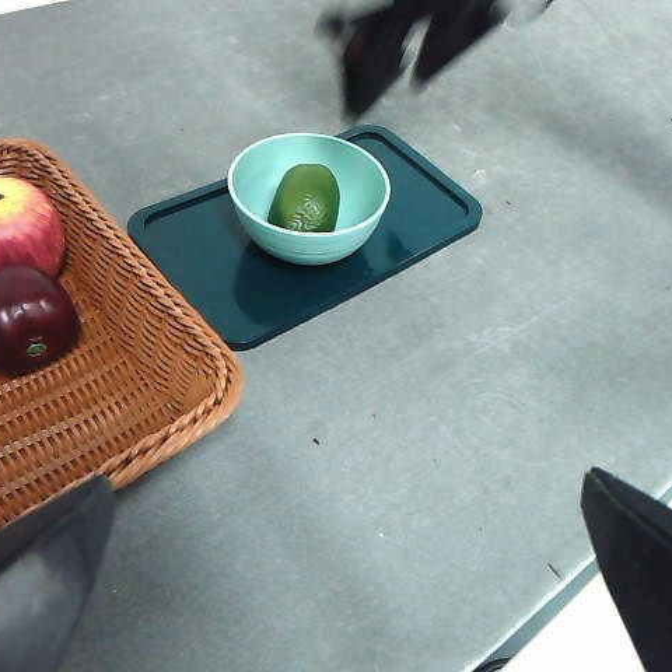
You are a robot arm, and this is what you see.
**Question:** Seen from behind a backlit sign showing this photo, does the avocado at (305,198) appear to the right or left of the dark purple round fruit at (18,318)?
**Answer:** left

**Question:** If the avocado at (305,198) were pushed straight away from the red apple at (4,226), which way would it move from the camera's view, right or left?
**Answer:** right

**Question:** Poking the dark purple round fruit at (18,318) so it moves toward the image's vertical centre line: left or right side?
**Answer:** left

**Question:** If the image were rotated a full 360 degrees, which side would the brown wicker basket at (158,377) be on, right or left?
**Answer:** left

